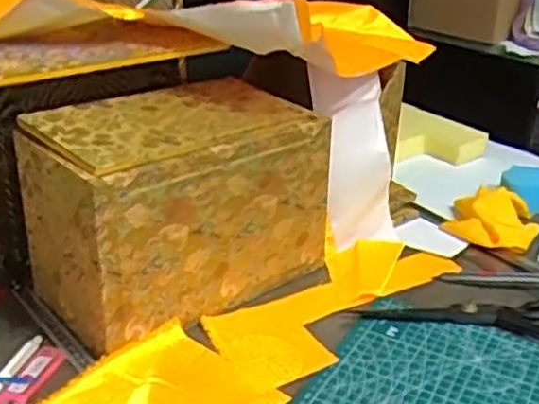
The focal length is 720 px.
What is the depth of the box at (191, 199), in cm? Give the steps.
Edge pixels: (23, 213), (325, 213)
True span: about 27.7 cm
Span in the image = 325 - 23 = 302 px
Depth = focal length * true span / span in the image = 720 * 27.7 / 302 = 66.0 cm
